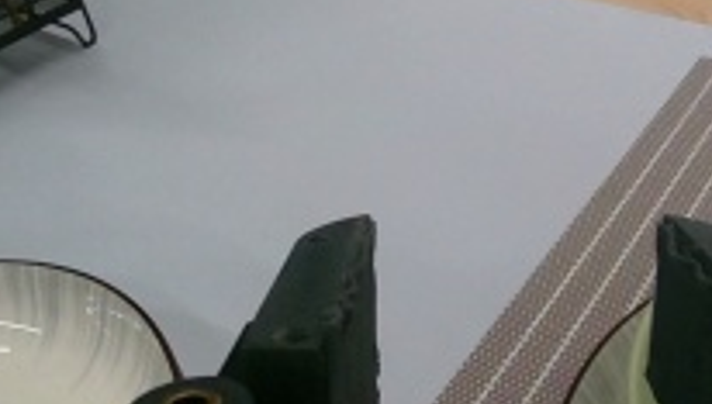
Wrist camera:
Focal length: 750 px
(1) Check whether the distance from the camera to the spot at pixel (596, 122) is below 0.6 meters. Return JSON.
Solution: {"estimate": true}
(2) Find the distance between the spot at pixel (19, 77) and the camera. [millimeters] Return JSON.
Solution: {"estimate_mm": 448}
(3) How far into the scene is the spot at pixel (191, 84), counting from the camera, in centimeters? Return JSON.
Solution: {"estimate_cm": 41.4}
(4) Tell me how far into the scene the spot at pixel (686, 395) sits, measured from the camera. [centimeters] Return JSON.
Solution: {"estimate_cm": 8.5}
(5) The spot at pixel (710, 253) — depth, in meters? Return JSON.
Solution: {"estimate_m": 0.083}
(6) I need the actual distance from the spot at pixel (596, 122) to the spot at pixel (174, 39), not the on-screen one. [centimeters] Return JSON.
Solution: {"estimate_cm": 25.3}
